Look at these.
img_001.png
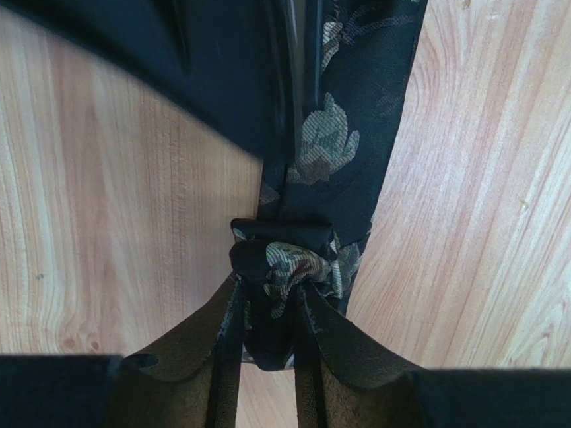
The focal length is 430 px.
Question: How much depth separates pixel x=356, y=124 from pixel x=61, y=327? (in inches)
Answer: 1.6 inches

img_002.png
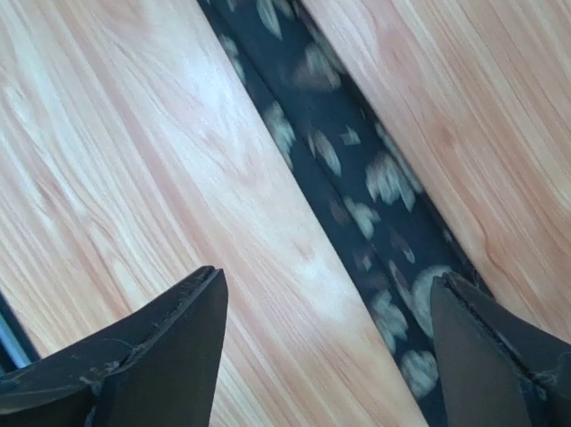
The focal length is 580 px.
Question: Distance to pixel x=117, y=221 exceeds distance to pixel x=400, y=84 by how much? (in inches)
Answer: 2.0 inches

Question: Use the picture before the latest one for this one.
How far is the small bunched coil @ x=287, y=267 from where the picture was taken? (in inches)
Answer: 5.3 inches

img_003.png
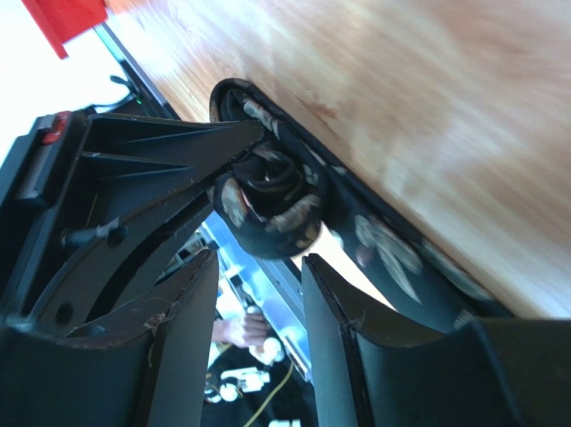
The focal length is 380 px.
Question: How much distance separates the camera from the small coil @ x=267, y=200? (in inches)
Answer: 6.1 inches

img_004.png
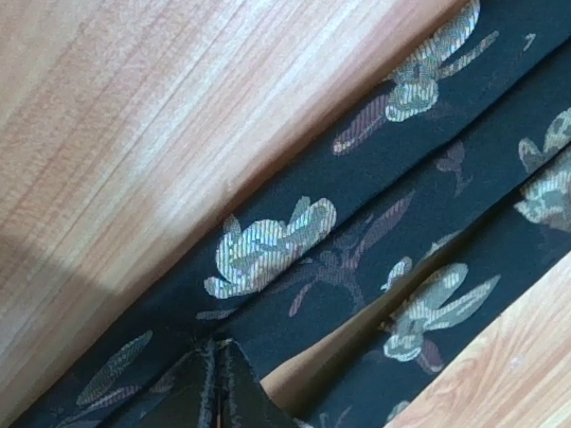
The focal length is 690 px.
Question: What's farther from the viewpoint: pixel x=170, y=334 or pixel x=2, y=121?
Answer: Pixel x=170, y=334

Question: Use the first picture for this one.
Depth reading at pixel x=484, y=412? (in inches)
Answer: 1.2 inches

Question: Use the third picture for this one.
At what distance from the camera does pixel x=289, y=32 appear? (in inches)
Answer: 5.0 inches

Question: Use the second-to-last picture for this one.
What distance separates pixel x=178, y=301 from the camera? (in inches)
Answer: 3.5 inches

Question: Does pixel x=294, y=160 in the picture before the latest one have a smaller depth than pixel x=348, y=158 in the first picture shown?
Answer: No

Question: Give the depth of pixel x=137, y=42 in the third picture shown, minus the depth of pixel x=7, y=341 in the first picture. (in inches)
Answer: 8.6 inches

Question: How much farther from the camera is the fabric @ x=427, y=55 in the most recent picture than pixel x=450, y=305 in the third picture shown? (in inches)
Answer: 0.8 inches

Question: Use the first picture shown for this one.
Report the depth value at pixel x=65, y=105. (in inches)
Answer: 5.6 inches

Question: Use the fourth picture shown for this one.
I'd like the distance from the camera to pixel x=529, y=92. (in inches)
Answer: 6.4 inches

